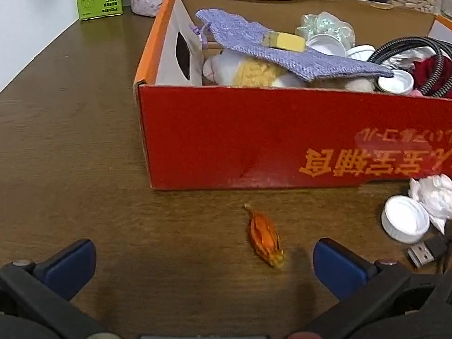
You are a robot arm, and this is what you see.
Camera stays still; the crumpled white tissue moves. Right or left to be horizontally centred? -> left
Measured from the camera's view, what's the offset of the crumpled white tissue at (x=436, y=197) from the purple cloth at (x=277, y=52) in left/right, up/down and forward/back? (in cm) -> right: 9.6, down: 9.1, back: 3.2
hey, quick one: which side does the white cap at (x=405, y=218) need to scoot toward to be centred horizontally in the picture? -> left
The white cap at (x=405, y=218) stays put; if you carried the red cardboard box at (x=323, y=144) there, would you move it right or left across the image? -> right
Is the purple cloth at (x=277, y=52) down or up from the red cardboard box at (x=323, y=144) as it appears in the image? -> up
